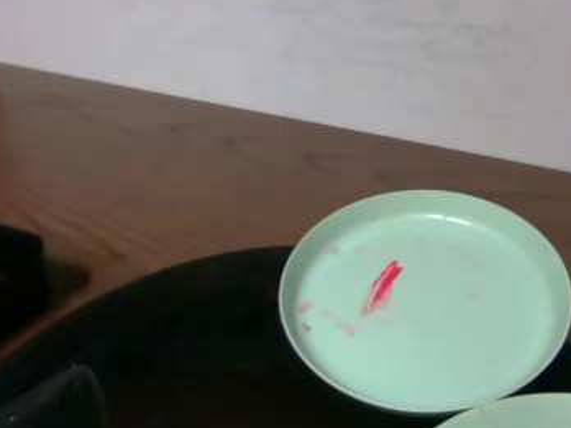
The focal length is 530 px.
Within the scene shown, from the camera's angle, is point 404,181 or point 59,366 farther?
point 404,181

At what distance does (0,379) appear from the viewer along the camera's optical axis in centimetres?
31.9

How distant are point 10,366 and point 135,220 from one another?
0.191 m

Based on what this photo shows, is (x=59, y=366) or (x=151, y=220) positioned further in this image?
(x=151, y=220)

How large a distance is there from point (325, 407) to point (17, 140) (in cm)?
53.4

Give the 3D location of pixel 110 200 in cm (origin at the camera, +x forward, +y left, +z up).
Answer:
(52.9, 16.4, 1.3)

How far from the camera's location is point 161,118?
0.715 meters

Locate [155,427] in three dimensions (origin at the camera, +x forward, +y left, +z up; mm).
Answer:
(300, 70, -116)

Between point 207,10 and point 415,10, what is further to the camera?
point 207,10

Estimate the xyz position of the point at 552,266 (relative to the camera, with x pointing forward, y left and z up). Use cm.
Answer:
(32.5, -17.2, -3.4)

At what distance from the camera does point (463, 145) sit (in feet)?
1.959

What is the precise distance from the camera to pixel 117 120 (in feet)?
2.358

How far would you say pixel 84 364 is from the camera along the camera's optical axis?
1.125 ft

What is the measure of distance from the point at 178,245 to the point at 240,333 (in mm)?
130

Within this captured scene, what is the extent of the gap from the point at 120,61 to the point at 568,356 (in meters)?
0.738

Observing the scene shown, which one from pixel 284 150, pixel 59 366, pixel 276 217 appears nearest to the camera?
pixel 59 366

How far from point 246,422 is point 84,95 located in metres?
0.644

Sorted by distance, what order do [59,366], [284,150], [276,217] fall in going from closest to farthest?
[59,366] → [276,217] → [284,150]

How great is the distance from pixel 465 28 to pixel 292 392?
0.422 metres

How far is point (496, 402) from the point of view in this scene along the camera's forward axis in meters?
0.264

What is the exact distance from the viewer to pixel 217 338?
35.5 centimetres

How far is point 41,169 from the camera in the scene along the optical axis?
596mm

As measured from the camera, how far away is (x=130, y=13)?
774mm
